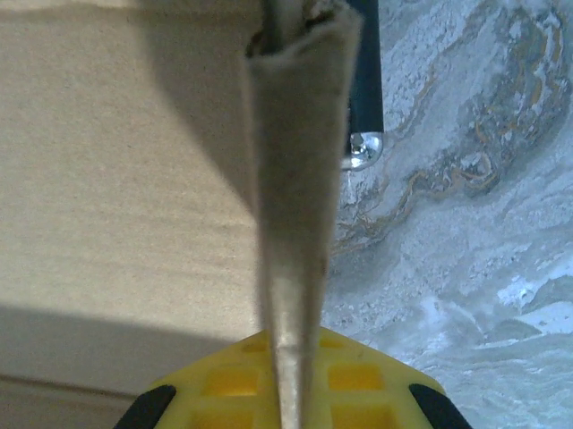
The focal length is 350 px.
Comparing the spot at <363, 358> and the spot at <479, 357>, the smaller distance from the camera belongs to the spot at <363, 358>.
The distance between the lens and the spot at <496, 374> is 20.9cm.
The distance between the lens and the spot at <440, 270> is 20.6cm.
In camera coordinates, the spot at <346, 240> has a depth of 21.2cm.
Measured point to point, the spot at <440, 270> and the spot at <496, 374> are 7.3cm apart.
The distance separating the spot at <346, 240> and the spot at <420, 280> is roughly 5.0cm.
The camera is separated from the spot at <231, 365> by 7.2cm.
